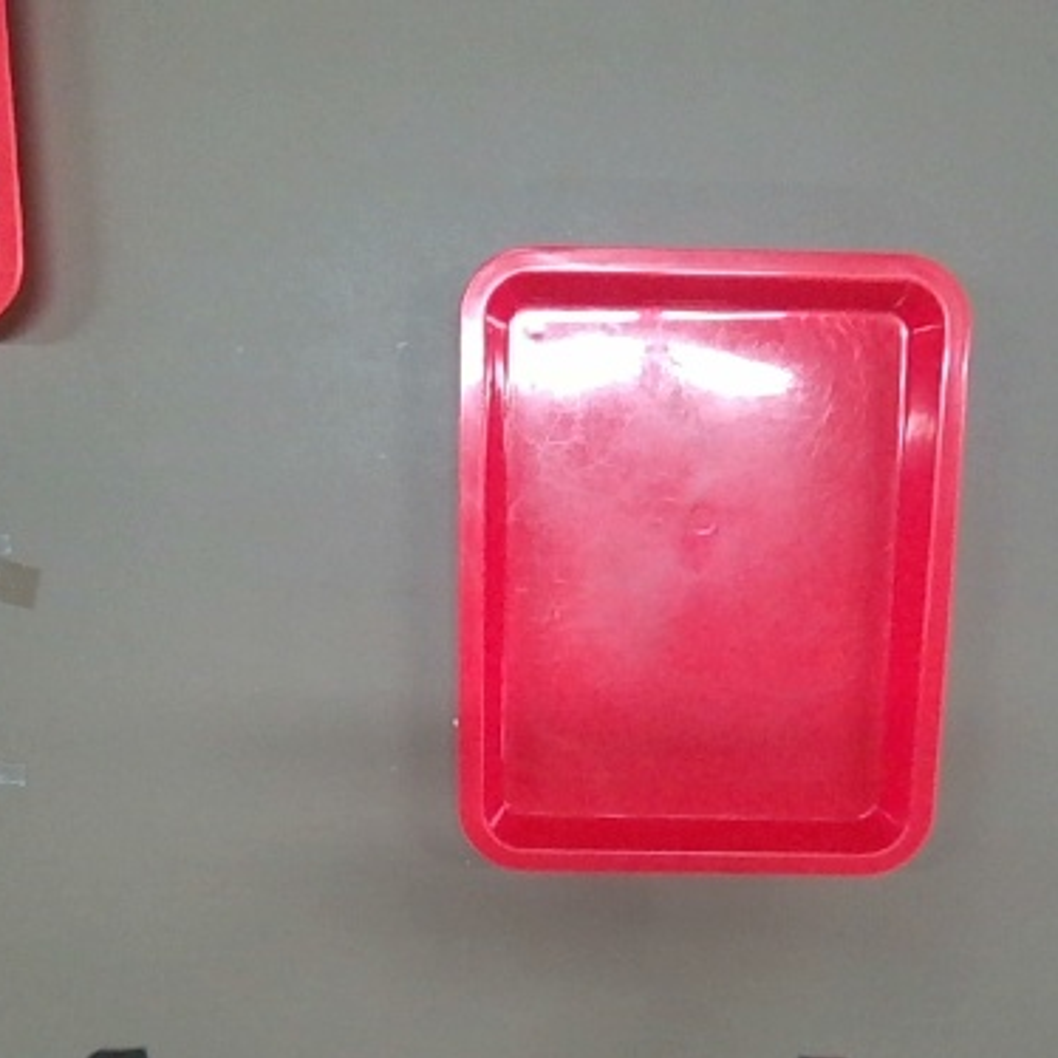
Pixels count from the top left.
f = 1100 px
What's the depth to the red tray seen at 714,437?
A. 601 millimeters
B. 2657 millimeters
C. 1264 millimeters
A.
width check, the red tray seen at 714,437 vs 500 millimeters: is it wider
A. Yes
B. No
B.
